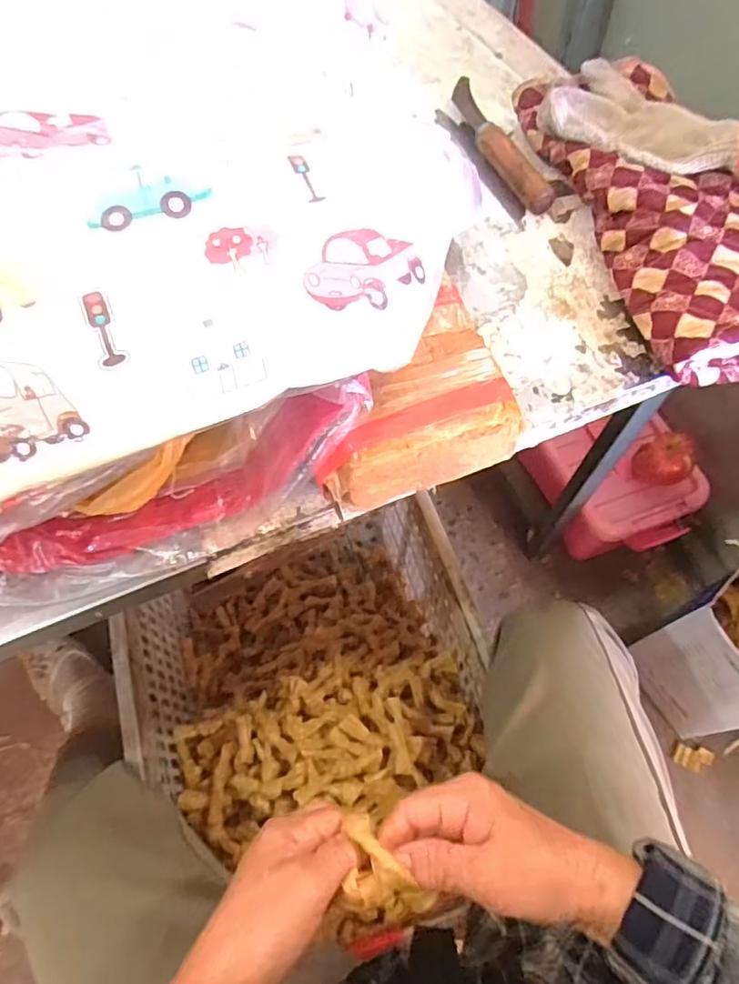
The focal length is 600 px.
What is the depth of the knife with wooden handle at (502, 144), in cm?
54.2
